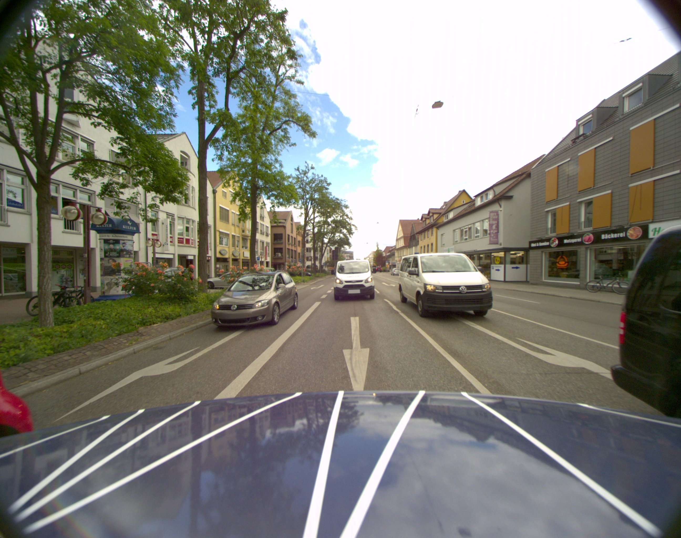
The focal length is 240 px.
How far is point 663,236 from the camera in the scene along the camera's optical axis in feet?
34.5

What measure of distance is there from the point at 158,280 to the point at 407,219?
68.1m

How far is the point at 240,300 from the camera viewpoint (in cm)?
659

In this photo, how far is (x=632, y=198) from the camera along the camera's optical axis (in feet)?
38.6

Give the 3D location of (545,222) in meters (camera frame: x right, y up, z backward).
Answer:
(14.67, 3.54, -17.26)

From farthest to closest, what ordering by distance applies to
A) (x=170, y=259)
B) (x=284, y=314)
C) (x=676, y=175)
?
(x=170, y=259)
(x=676, y=175)
(x=284, y=314)

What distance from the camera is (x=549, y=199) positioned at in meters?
16.7

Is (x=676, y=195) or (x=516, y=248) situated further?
(x=516, y=248)

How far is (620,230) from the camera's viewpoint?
40.5 feet

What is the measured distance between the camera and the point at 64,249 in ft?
53.1

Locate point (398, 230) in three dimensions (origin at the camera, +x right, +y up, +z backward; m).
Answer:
(17.15, 12.36, -72.28)

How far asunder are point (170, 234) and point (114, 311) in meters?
20.2

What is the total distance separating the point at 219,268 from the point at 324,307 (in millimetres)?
31928

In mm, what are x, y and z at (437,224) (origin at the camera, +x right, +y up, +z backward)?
(15833, 7773, -39761)

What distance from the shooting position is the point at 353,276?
11917 millimetres

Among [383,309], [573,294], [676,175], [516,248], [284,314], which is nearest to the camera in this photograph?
[284,314]

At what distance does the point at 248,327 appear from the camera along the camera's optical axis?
20.2 ft

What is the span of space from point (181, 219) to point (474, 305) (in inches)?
1076

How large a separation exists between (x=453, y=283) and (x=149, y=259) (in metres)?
24.1

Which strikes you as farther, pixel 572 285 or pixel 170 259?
pixel 170 259

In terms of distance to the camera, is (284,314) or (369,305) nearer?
(284,314)

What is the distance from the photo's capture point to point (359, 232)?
47782mm

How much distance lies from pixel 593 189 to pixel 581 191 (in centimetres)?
72
